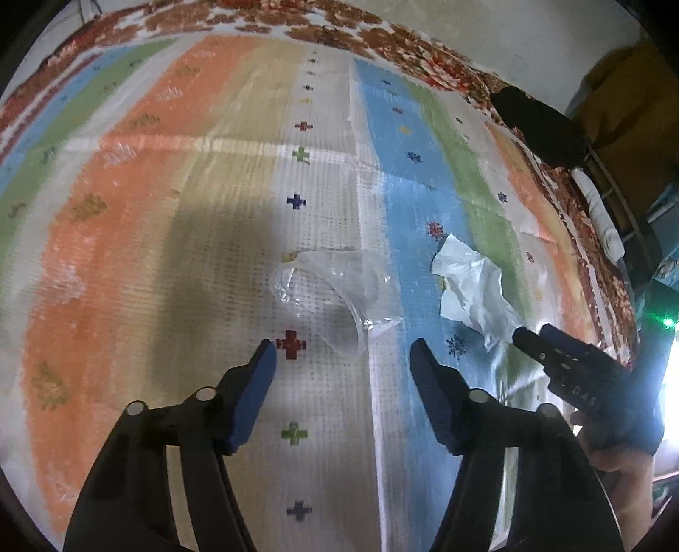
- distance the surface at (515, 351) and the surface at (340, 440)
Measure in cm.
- around 21.5 centimeters
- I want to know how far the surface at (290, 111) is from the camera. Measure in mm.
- around 257 millimeters
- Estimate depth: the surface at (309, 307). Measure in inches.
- around 7.0 inches
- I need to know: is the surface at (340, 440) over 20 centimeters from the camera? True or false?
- false
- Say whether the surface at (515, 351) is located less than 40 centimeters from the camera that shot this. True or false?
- true
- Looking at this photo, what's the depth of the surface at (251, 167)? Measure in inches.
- around 8.1 inches
